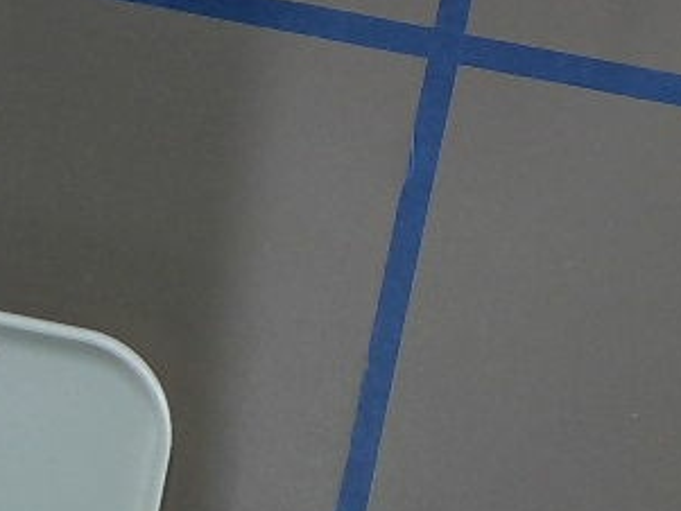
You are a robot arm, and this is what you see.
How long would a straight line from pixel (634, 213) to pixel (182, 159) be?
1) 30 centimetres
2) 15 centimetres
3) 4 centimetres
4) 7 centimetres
2
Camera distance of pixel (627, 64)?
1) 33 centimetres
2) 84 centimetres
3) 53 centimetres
1
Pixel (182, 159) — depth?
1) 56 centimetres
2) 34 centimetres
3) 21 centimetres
2
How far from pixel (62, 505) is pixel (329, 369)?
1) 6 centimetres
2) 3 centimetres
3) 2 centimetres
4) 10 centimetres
4
